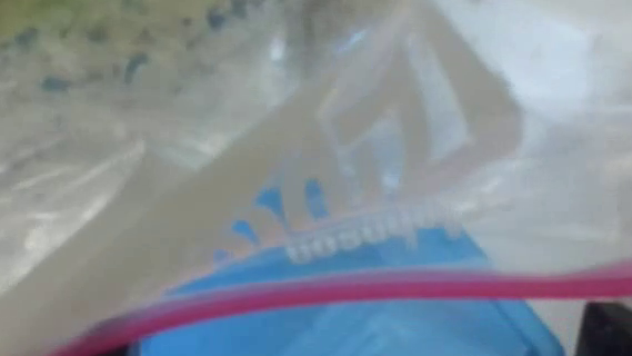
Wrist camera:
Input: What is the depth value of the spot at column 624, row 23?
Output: The image puts the spot at column 624, row 23 at a depth of 263 mm.
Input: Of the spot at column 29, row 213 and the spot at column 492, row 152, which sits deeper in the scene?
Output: Looking at the spot at column 29, row 213 and the spot at column 492, row 152, the one further back is the spot at column 492, row 152.
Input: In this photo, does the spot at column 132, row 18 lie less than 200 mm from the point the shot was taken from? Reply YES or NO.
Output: YES
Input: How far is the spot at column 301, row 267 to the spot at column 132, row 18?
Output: Taking depth into account, the spot at column 301, row 267 and the spot at column 132, row 18 are 63 mm apart.
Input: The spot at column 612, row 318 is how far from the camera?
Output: The estimated depth of the spot at column 612, row 318 from the camera is 154 mm.
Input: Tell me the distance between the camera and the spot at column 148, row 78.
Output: The spot at column 148, row 78 appears at a camera distance of 159 mm.
